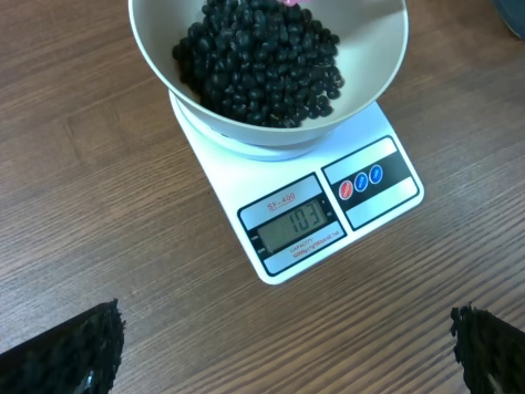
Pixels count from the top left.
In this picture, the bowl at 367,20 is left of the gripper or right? right
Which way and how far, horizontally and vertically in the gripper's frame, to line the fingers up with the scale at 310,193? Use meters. right by 0.010; down by 0.046
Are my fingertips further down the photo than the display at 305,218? yes
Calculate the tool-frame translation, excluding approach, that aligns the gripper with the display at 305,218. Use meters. right by 0.005; down by 0.062
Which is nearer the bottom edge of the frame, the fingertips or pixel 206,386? pixel 206,386
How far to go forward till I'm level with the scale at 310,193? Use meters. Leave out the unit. 0.180
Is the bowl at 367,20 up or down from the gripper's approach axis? up
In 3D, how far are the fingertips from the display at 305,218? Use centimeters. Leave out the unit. 17.9
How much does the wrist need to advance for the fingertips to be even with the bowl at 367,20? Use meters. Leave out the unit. 0.223
